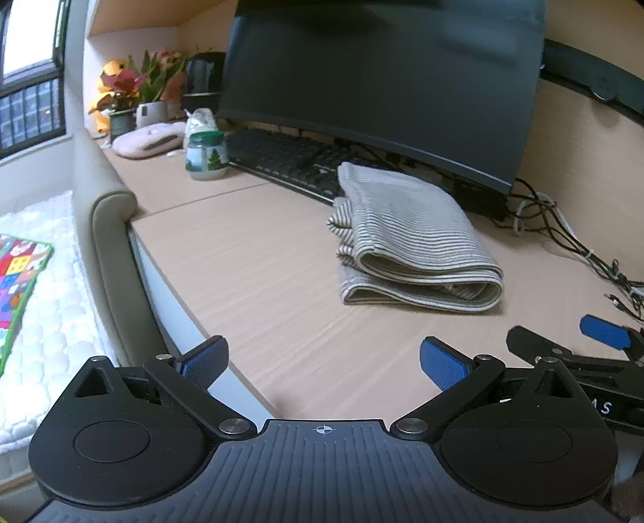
Prompt: I need to know which is nearer the camera, the surface at [110, 388] or the surface at [381, 229].
Response: The nearer one is the surface at [110, 388].

Prompt: How much more depth does the surface at [471, 120] have than the surface at [173, 427]?
Response: Something like 26.8 cm.

Prompt: Which of these is closer to the viewer: the surface at [543, 108] or the surface at [310, 348]?
Response: The surface at [310, 348] is nearer the lens.

Prompt: The surface at [267, 207]: less than 30 cm from camera?
Response: No

Prompt: Roughly how far is the surface at [471, 120] from the surface at [173, 427] in the actual scene?
Response: I'd say 41.6 cm.

Prompt: Measure the straight-line distance from the surface at [110, 388] to the surface at [381, 229].
Response: Just about 21.7 cm.

Prompt: What's the as-the-crow-flies distance from the surface at [543, 108] to the surface at [267, 207]?
Response: ~51.0 cm

